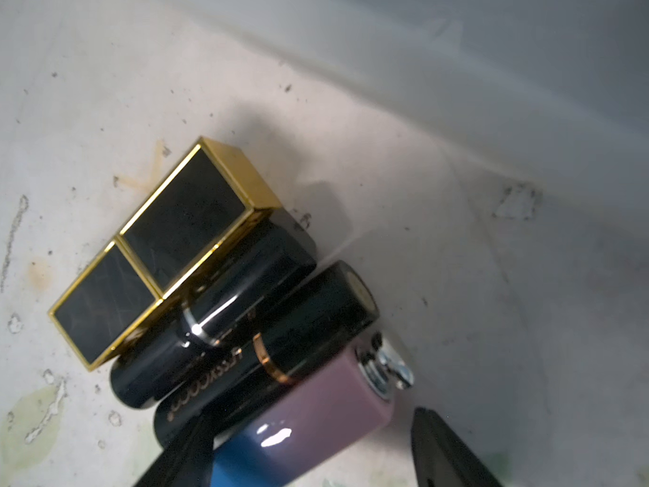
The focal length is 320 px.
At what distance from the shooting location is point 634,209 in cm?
8.7

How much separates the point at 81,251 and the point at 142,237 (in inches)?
1.95

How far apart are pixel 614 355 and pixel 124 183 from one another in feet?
0.523

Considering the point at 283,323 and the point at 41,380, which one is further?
the point at 41,380

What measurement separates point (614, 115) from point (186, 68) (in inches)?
4.77

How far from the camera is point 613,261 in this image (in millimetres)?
89

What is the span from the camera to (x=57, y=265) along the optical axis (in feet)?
0.391

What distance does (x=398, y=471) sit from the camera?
10.7cm

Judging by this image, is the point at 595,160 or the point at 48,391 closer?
the point at 595,160

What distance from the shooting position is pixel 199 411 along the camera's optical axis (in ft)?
0.306

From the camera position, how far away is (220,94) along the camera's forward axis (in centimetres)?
10.0

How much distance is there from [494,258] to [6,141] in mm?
177

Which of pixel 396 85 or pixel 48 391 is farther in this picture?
pixel 48 391

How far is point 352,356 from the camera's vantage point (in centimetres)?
8.8

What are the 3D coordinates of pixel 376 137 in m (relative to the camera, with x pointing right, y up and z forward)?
(0.015, 0.029, 0.094)

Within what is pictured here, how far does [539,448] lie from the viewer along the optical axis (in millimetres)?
98

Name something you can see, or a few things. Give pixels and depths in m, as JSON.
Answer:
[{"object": "pink-and-blue lipstick", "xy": [313, 417], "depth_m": 0.090}]

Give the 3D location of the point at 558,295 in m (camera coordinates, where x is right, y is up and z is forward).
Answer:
(0.064, -0.013, 0.092)
